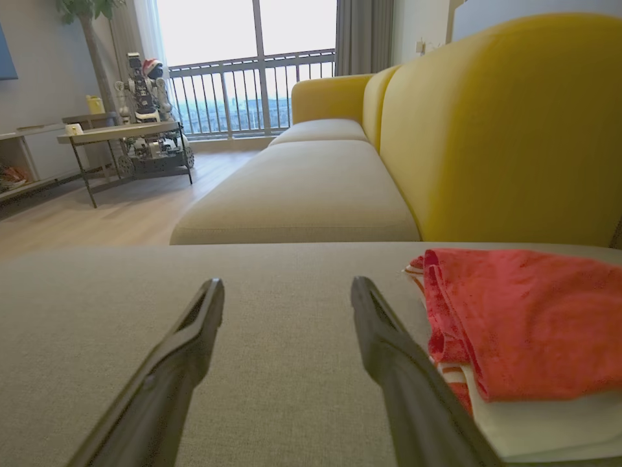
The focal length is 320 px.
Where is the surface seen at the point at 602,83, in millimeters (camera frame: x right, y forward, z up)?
(427, 504, 220)

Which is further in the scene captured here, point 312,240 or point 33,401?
point 312,240

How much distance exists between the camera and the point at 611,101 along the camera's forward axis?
0.51 metres

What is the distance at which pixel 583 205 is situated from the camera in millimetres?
571

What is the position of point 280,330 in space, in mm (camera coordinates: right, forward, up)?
(-29, 292, -91)

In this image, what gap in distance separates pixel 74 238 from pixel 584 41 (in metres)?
1.97

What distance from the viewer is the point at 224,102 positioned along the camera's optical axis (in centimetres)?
402.0

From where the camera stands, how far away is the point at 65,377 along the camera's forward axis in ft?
0.81

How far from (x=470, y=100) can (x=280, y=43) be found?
378.6 cm

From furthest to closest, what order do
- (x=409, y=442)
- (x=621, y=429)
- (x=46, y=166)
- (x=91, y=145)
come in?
(x=91, y=145) → (x=46, y=166) → (x=621, y=429) → (x=409, y=442)

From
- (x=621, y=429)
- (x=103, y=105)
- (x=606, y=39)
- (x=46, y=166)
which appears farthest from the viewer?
(x=103, y=105)

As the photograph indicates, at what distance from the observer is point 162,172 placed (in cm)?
265.3

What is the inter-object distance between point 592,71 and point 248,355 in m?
0.62

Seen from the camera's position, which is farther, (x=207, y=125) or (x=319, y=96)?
(x=207, y=125)

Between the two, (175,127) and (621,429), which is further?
(175,127)

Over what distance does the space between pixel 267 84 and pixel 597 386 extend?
4.22m

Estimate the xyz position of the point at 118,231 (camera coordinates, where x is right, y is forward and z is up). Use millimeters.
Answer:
(-1033, 1629, 11)

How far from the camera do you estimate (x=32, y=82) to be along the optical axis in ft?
8.05

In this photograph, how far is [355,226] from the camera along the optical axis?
67.6 cm

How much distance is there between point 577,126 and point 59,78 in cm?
365.0

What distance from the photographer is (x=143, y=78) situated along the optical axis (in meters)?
2.72

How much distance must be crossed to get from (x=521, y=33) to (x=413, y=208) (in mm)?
374

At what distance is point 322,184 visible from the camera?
2.876 ft
